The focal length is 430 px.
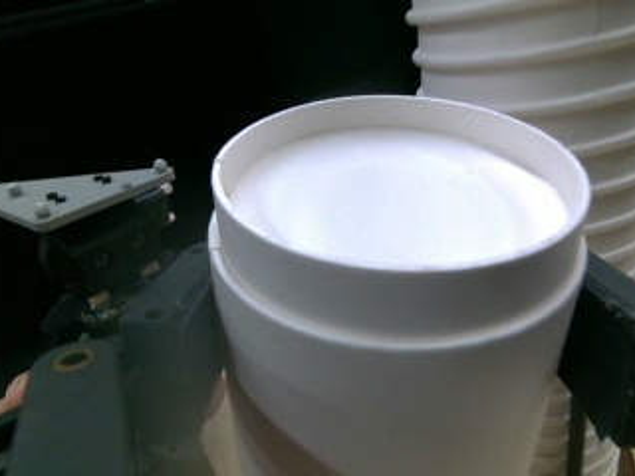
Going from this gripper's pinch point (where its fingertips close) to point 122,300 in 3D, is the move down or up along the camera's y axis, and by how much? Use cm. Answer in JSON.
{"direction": "down", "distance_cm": 2.4}

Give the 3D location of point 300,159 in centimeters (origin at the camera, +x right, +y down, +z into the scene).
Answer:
(-0.3, -1.6, 9.1)

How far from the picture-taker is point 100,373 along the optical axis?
0.06m

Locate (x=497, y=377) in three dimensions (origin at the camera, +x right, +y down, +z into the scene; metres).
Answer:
(0.026, 0.020, 0.061)

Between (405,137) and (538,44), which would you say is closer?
(405,137)

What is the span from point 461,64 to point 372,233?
0.287 feet

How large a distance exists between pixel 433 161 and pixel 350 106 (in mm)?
25

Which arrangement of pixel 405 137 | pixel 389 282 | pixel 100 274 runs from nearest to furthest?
pixel 389 282 < pixel 405 137 < pixel 100 274

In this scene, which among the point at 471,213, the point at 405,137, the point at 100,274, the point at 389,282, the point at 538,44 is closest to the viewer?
the point at 389,282

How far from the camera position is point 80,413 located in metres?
0.06

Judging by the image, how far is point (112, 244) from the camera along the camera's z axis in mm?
204

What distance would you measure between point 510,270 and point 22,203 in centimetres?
20.9

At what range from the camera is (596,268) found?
7.9 cm

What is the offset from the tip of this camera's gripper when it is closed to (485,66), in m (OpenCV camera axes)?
(0.035, -0.058, 0.016)

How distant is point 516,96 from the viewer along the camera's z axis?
12.6cm

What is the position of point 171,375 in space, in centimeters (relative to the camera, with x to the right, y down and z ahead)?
(-2.3, 2.2, 7.1)

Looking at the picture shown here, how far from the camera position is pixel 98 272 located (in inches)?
8.04

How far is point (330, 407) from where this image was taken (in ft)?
0.21

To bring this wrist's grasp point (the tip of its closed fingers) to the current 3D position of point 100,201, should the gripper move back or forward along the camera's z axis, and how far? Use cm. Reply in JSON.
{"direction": "forward", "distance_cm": 8.2}

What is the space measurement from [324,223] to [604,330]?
2.05 inches

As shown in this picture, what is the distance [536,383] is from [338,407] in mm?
33

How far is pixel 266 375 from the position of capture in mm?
68

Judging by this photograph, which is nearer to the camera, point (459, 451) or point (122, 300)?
point (459, 451)

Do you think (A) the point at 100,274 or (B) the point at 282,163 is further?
(A) the point at 100,274

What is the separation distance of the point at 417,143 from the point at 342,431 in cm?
6.0

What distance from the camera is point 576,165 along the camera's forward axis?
0.07m

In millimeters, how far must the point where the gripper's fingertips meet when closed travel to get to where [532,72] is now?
73
